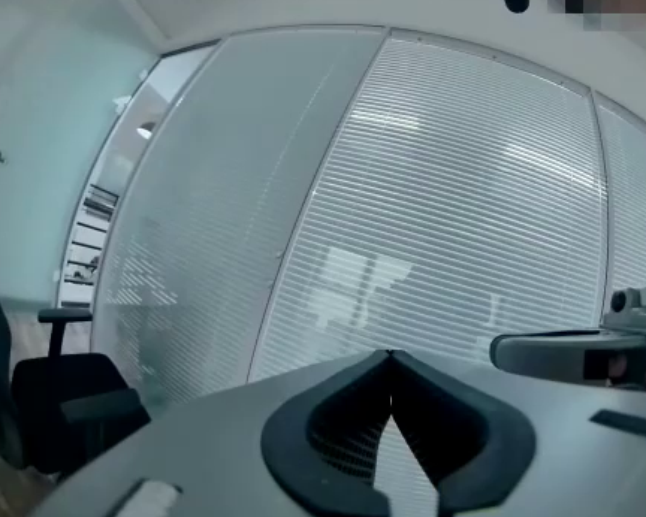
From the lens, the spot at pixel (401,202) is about 0.666 metres away.
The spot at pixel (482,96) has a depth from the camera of 0.623 metres.
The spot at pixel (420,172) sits 0.659 metres from the camera.
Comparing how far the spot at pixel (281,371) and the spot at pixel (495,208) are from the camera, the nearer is the spot at pixel (495,208).
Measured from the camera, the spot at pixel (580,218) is 0.449 metres away.
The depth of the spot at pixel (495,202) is 0.567 metres.
